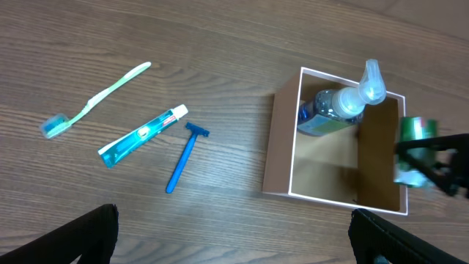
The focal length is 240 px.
1. Which should a helper touch first if told to work through the objects from left to right in this photo, the bottle located at (331, 113) or the white cap located at (179, 111)?
the white cap
2. As the camera sees it, on which side, left or right, is the bottle located at (331, 113) free to be touched without a sideways swipe also catching the blue razor located at (198, 130)?
right
